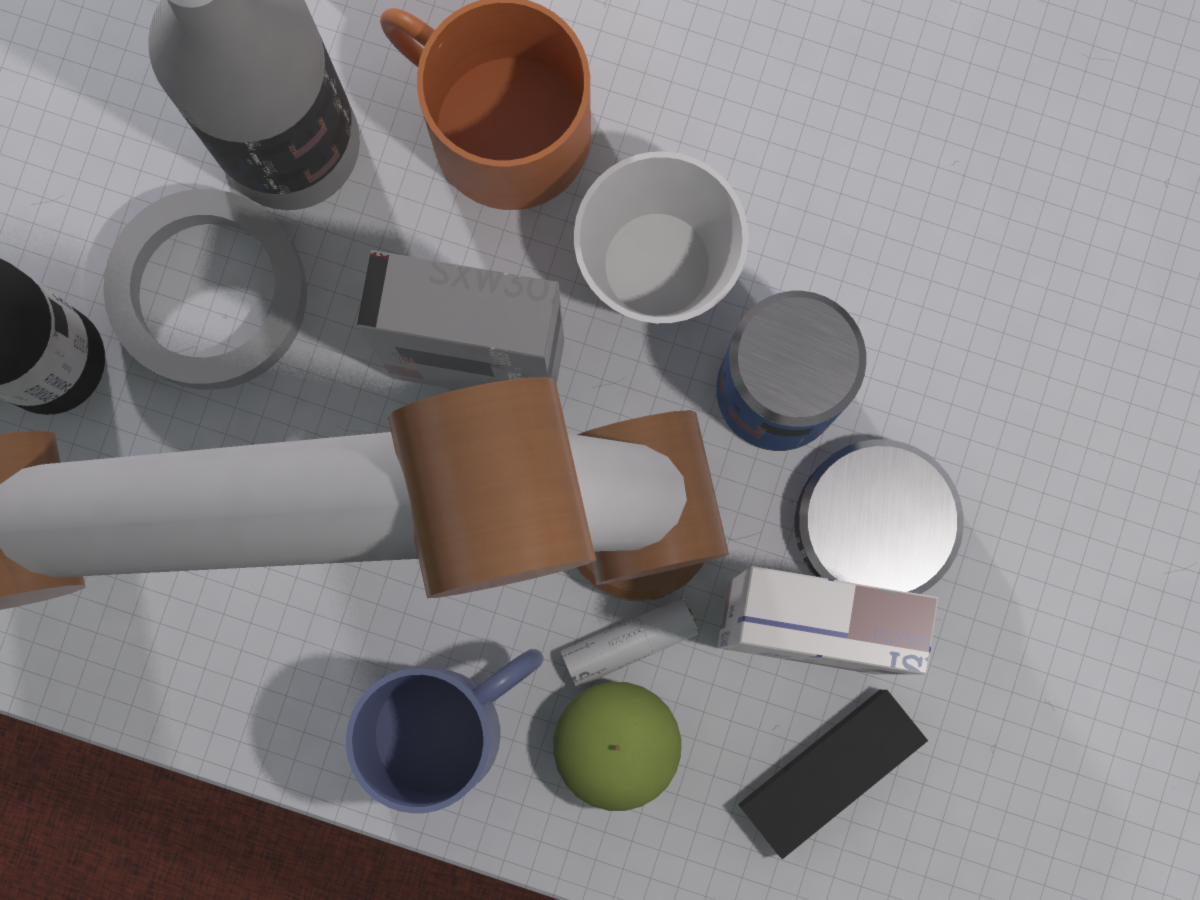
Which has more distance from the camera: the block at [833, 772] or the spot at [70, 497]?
the block at [833, 772]
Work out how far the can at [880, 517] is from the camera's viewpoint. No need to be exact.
about 112 cm
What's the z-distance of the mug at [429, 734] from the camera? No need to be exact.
about 114 cm
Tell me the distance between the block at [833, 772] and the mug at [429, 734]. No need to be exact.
about 21 cm
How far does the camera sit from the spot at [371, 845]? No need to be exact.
about 192 cm
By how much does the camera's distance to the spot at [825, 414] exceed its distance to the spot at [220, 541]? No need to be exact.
about 24 cm
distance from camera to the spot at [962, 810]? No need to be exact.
about 114 cm
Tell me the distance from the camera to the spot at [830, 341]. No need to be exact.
about 104 cm
